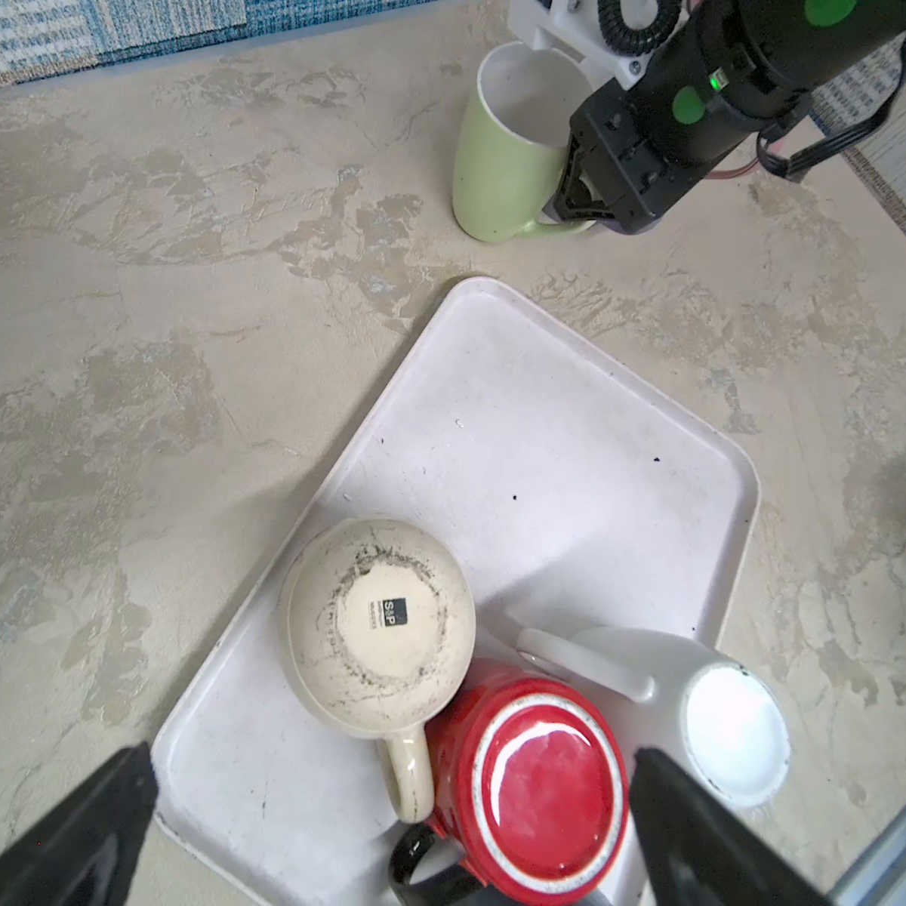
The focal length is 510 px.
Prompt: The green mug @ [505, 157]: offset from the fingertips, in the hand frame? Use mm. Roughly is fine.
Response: right: 78 mm, up: 92 mm and forward: 305 mm

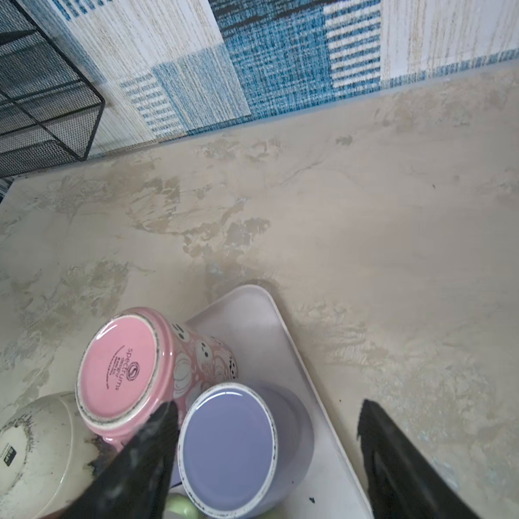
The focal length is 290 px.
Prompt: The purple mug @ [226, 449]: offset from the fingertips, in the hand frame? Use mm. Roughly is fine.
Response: left: 27 mm, down: 109 mm and forward: 59 mm

